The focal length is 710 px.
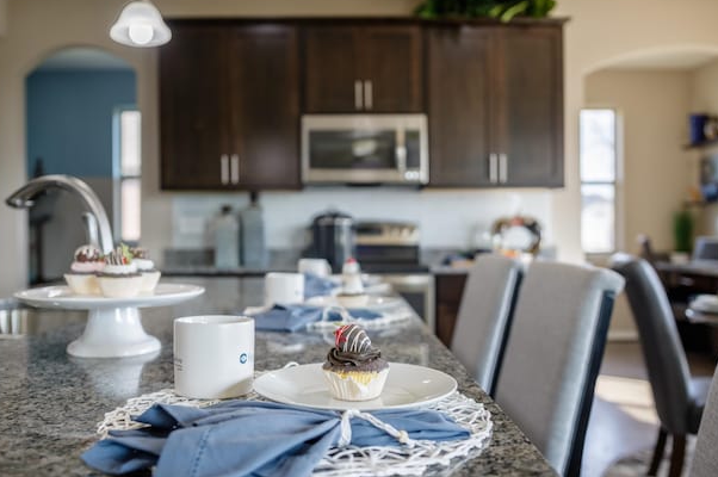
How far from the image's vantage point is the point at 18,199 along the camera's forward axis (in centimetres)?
135

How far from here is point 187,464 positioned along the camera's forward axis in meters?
0.57

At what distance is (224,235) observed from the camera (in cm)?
429

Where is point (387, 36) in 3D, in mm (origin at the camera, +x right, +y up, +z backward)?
(166, 1199, -4236)

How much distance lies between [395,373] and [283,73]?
354cm

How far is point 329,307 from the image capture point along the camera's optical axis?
1584 millimetres

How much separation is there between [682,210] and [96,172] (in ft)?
19.5

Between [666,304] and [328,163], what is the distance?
2.21m

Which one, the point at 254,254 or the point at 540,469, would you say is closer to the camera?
the point at 540,469

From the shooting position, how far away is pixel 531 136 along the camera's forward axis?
4290mm

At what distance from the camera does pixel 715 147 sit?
6.44 m

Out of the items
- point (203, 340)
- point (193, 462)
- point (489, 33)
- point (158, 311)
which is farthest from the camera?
point (489, 33)

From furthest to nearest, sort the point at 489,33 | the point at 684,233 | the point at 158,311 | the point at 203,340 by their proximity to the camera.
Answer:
the point at 684,233, the point at 489,33, the point at 158,311, the point at 203,340

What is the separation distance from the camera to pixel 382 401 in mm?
799

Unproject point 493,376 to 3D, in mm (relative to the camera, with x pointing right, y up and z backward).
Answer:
(321, -329, -1714)

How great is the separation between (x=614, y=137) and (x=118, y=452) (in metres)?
7.00

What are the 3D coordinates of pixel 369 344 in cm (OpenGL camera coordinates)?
(1, -12, -83)

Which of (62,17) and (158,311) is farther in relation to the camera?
(62,17)

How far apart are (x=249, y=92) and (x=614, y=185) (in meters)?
4.20

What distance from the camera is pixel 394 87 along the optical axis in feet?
14.0

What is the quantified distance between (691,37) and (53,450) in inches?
196

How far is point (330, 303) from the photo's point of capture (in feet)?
5.56

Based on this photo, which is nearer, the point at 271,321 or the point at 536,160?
the point at 271,321
